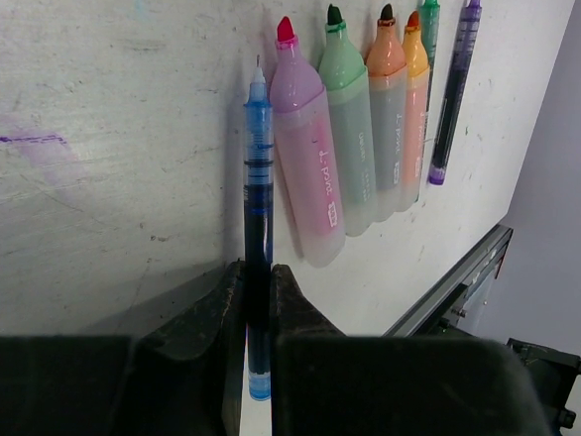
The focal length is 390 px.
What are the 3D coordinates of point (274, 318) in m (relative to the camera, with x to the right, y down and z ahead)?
(-0.004, 0.024, 0.091)

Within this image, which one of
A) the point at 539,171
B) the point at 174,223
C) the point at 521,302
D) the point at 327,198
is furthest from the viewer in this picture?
the point at 521,302

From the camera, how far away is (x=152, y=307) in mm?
123

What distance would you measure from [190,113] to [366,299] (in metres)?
0.189

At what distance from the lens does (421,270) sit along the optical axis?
0.337 m

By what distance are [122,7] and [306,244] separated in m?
0.112

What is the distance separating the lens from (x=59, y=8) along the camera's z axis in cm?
8.0

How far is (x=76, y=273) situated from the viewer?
0.329ft

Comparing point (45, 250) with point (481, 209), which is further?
point (481, 209)

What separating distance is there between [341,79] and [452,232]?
0.276m

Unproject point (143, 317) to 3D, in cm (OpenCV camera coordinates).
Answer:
(-4.7, 3.2, 12.2)

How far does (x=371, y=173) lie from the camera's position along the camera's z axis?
0.592 ft

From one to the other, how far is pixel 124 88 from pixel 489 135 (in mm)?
351

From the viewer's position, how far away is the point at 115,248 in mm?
107

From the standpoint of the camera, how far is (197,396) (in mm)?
59

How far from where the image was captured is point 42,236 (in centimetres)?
9.1

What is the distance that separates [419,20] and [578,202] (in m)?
0.488

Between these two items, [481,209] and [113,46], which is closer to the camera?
[113,46]

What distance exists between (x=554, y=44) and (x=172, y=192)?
0.499 metres

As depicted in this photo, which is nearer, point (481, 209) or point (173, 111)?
point (173, 111)

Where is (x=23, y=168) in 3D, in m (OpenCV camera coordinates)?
(-0.059, -0.011, 0.083)

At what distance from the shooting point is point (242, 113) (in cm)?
12.8

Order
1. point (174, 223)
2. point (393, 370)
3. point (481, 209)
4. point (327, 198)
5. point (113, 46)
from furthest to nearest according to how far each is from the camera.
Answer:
point (481, 209) → point (327, 198) → point (174, 223) → point (113, 46) → point (393, 370)
